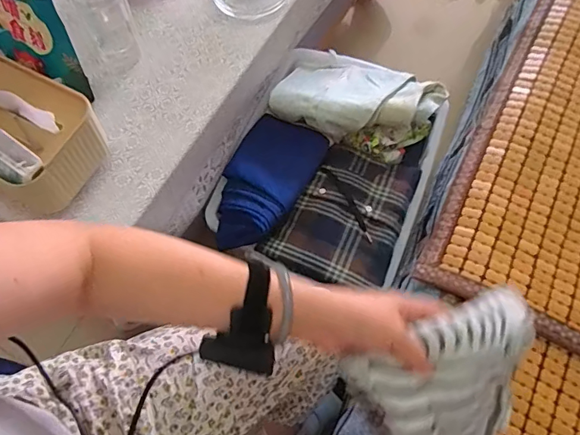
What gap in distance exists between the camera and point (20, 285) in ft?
0.87

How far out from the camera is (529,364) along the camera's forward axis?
0.64 meters

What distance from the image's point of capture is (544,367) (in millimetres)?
643

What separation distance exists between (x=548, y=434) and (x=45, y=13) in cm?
82.0

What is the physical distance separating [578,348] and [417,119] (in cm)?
45.8

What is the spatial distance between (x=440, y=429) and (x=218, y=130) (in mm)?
529

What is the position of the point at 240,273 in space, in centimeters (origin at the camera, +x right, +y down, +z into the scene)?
(-4.3, 4.8, 38.8)

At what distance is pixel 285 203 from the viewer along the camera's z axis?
0.79 meters

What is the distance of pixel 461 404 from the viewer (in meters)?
0.42

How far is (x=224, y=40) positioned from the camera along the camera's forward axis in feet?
2.46

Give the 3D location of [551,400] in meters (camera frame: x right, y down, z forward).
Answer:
(0.340, 0.240, 0.627)

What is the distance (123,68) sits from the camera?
0.71 metres

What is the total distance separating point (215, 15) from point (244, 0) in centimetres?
5.4

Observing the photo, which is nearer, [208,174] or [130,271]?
[130,271]

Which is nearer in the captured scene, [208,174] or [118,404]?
[118,404]

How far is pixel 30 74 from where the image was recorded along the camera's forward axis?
1.899ft

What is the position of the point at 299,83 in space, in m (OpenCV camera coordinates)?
(0.017, -0.264, 0.908)

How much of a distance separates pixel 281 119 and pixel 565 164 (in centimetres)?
48.3

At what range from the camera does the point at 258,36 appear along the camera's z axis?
75.8 centimetres

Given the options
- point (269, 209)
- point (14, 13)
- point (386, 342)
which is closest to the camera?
point (386, 342)

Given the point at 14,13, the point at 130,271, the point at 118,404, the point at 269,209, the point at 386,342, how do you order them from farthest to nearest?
the point at 269,209 > the point at 14,13 > the point at 118,404 > the point at 386,342 > the point at 130,271

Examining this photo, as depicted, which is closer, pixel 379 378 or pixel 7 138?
pixel 379 378

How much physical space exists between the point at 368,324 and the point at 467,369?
10.6cm
